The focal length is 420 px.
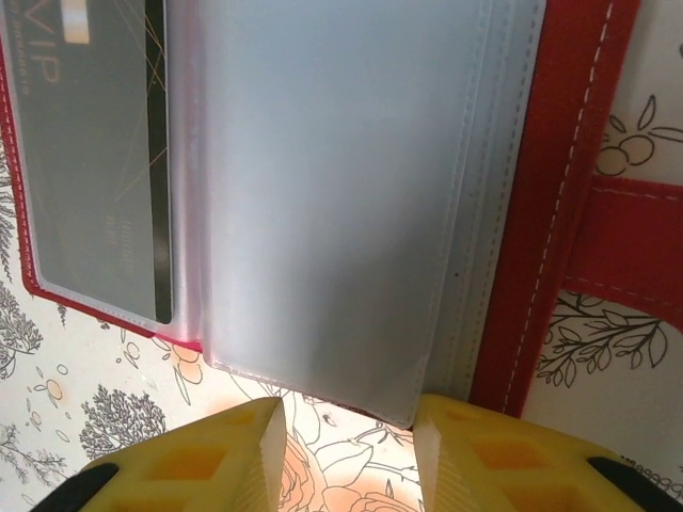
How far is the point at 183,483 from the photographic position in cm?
5.9

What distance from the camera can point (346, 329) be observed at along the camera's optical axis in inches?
3.74

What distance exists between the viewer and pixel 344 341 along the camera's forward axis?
0.316 feet

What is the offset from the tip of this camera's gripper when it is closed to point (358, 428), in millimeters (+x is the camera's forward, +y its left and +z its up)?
(14, -2, -9)

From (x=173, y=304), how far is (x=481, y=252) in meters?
0.080

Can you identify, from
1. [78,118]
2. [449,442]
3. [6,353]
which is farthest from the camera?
[6,353]

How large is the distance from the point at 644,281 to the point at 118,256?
0.121 m

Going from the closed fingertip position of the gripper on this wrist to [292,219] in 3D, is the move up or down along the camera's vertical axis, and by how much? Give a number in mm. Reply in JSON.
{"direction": "up", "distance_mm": 44}

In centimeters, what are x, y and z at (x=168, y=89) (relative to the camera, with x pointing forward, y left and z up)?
(9.4, 4.0, 3.8)

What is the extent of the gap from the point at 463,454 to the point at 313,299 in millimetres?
46

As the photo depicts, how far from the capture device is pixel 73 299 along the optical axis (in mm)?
128

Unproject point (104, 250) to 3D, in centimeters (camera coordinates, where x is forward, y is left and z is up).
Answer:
(11.5, 6.7, 0.2)

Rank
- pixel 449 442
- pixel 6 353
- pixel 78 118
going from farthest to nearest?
pixel 6 353 → pixel 78 118 → pixel 449 442

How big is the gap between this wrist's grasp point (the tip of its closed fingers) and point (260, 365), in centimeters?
2.8

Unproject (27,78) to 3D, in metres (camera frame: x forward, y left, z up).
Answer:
(0.110, 0.085, 0.047)

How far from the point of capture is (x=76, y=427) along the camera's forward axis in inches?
6.54

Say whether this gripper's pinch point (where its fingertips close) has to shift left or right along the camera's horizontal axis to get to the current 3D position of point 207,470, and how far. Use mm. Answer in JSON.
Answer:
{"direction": "left", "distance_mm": 25}

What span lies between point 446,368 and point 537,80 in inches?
2.29

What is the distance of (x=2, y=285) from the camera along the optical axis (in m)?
0.162

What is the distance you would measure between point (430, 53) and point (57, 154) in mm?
102

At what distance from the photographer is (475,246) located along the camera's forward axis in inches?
3.18

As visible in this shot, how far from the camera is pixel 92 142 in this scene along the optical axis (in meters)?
0.106

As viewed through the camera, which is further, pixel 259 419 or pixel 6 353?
pixel 6 353

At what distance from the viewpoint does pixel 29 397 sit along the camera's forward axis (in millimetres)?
176

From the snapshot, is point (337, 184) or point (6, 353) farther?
point (6, 353)

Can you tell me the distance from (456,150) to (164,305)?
0.084 m

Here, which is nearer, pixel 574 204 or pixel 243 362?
pixel 574 204
